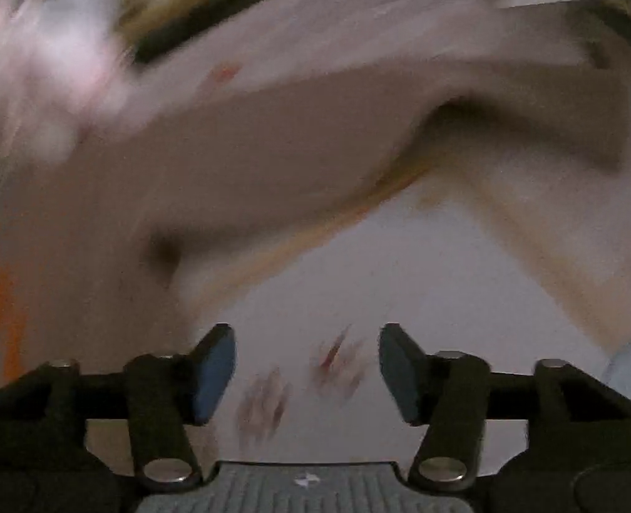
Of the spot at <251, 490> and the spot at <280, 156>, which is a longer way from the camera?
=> the spot at <280, 156>
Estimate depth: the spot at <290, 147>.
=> 25.5 cm
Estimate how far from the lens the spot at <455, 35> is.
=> 27.1 cm
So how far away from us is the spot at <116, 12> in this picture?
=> 44.3 cm
